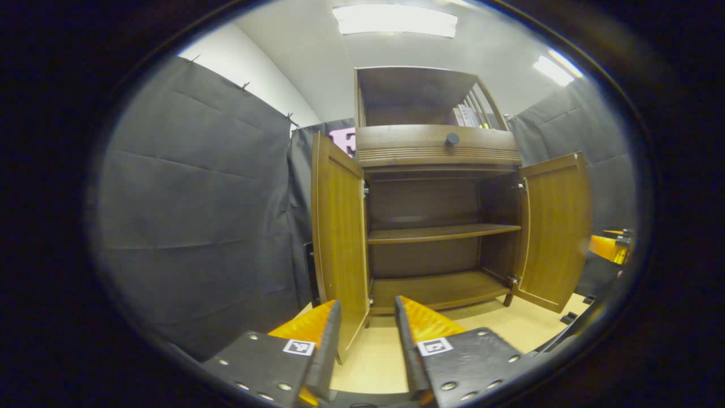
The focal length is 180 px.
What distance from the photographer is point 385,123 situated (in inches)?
30.26
